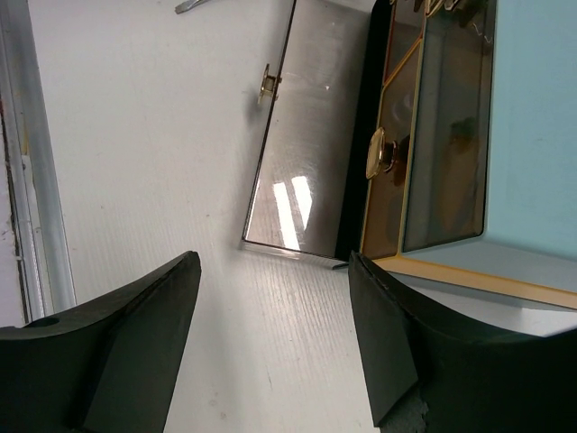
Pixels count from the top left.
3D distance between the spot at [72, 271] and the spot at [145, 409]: 28.4cm
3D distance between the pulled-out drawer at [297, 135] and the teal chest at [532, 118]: 25.6cm
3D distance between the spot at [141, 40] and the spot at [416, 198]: 34.8cm
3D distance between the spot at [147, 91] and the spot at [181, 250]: 17.5cm
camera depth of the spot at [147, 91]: 37.3cm
